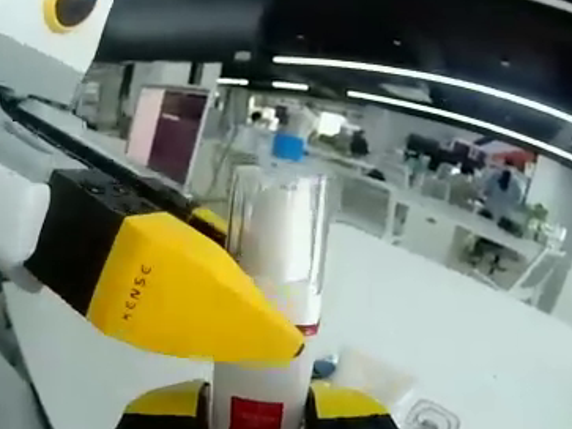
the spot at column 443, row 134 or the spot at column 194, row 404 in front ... The spot at column 194, row 404.
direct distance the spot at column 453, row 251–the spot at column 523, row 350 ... 1.953 m.
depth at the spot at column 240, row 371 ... 0.083 m.
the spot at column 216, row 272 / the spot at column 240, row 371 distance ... 0.034 m.
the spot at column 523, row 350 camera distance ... 0.598 m.
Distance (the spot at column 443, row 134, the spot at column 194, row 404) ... 5.444 m.
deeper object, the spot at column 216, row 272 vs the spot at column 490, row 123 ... The spot at column 490, row 123.
